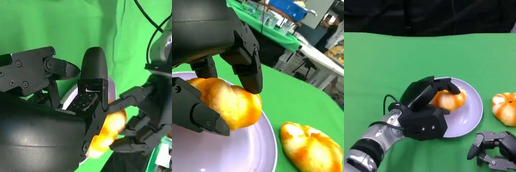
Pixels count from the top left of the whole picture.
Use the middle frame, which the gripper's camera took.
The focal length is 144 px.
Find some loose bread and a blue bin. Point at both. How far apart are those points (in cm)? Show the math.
Loose bread: pixel (311, 148), depth ≈ 21.2 cm
Blue bin: pixel (289, 4), depth ≈ 84.0 cm
Gap across the image ≈ 60.9 cm
Depth gap = 84.0 − 21.2 = 62.8 cm
Distance = √(gap across the image² + depth gap²) = √(60.9² + 62.8²) = 87.5 cm
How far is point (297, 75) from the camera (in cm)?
280.1
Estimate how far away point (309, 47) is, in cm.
128.7
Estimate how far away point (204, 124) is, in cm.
10.0
